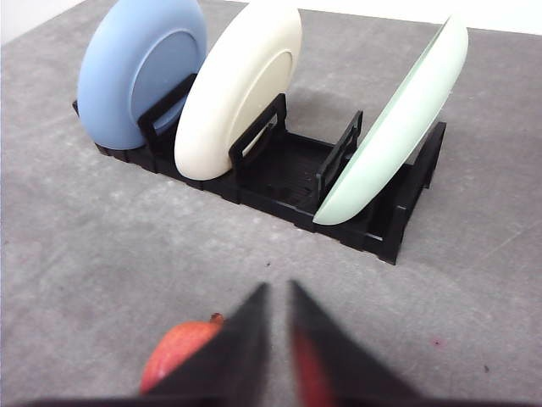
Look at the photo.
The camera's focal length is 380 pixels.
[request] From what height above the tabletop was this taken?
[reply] 31.5 centimeters
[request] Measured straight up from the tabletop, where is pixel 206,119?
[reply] 12.8 centimeters
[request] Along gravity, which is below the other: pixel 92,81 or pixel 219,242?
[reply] pixel 219,242
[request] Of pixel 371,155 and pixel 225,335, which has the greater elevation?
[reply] pixel 225,335
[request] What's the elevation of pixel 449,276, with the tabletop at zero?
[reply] 0.0 centimeters
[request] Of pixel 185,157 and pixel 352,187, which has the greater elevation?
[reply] pixel 352,187
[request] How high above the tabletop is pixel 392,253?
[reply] 1.7 centimeters
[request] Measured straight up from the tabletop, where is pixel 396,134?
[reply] 15.2 centimeters
